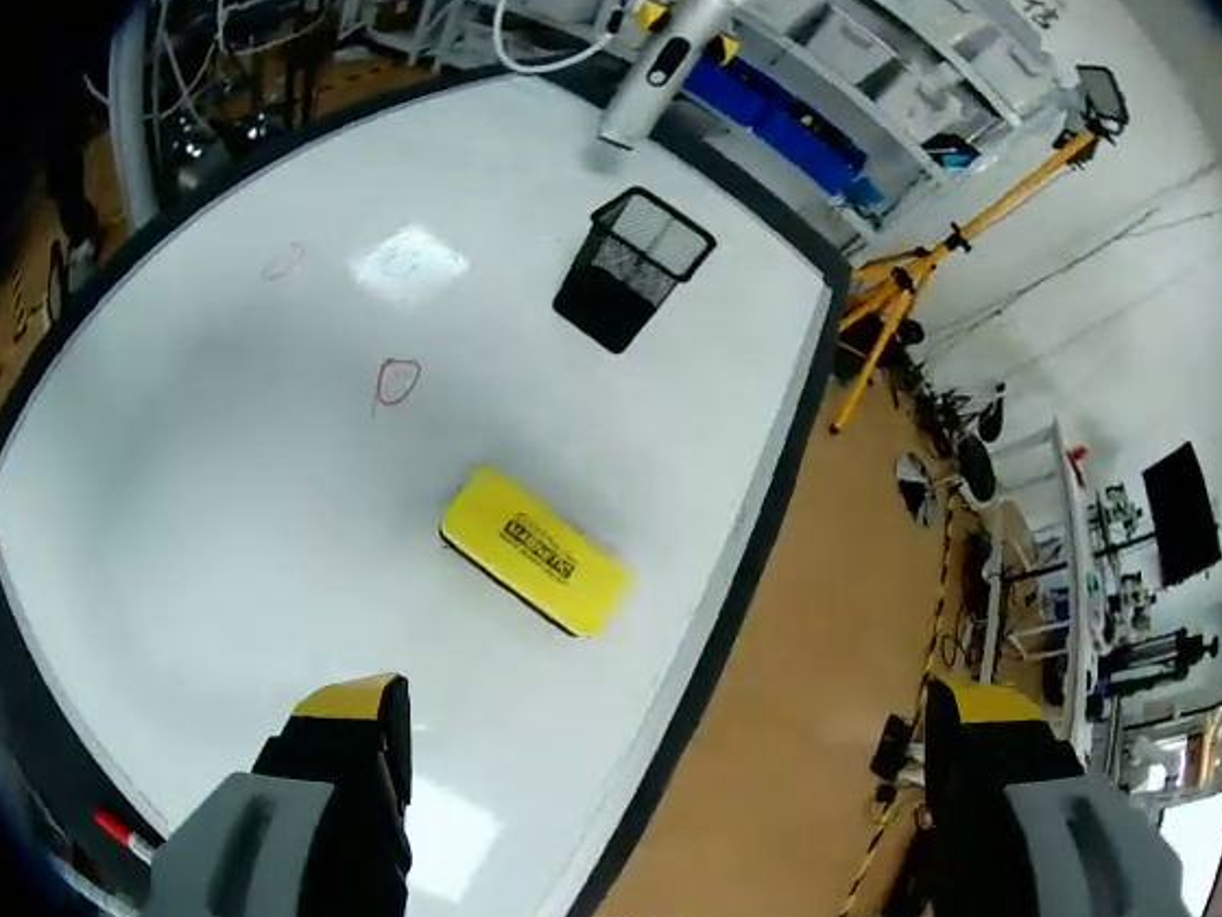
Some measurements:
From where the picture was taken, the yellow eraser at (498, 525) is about 24.1 cm away.
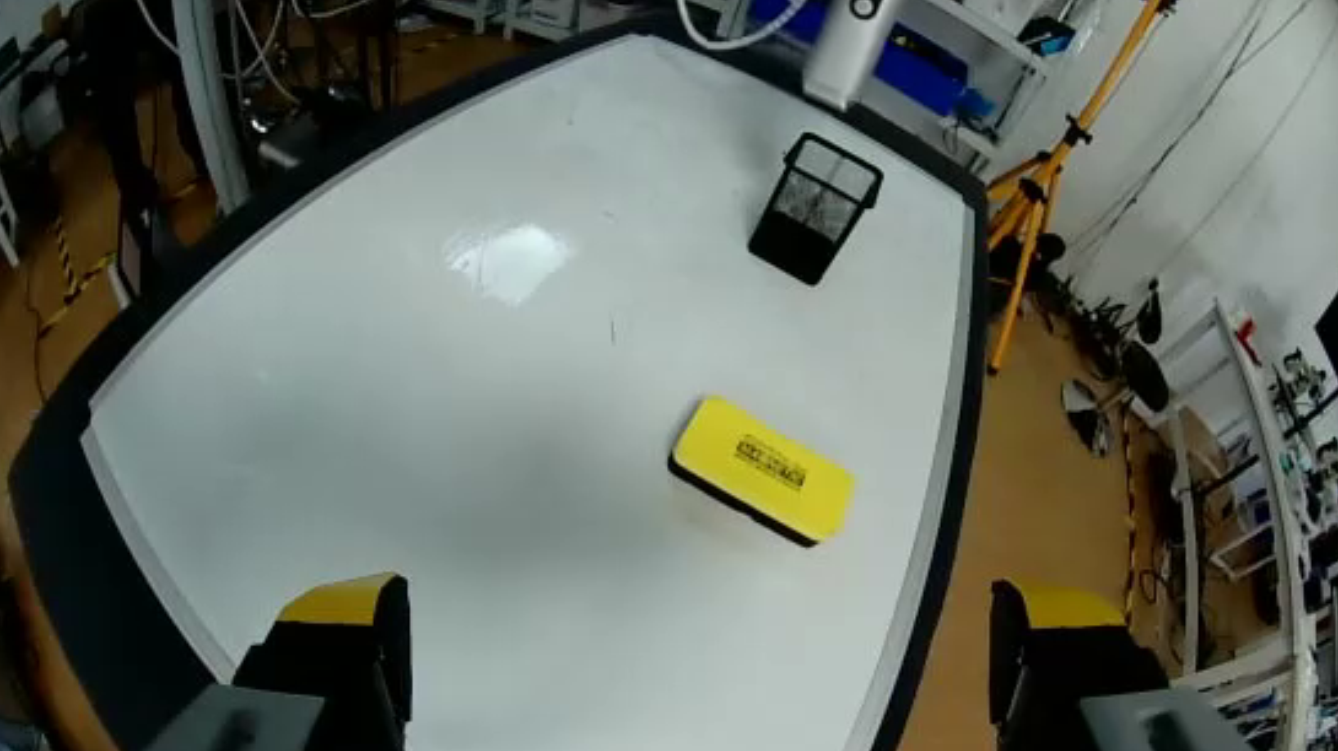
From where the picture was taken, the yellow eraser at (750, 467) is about 29.8 cm away.
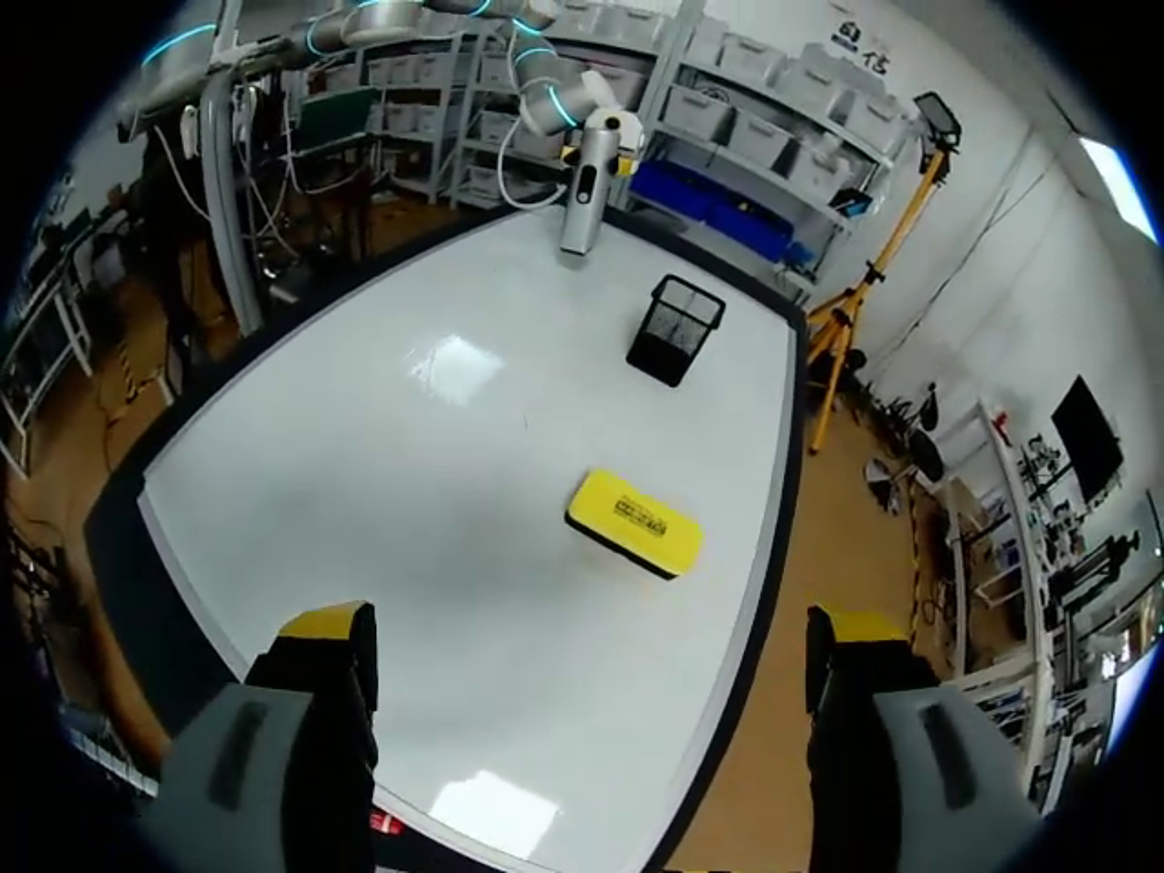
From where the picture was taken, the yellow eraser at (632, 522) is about 29.9 cm away.
